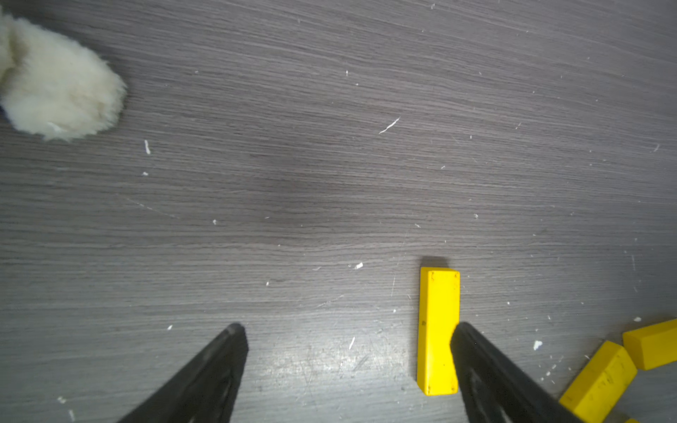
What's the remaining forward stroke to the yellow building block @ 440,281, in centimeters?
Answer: 8.3 cm
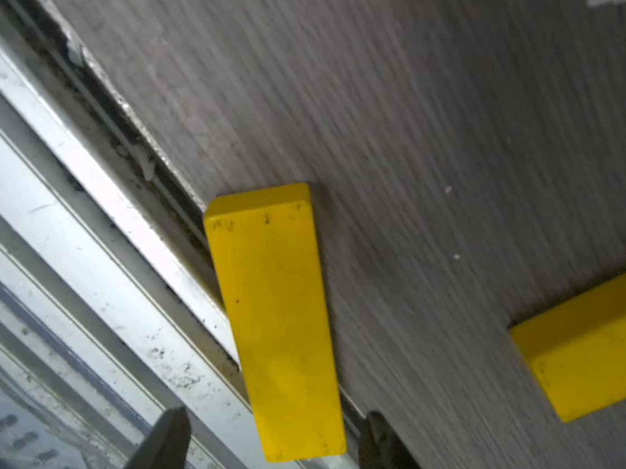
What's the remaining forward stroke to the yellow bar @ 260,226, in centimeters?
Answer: 2.4 cm
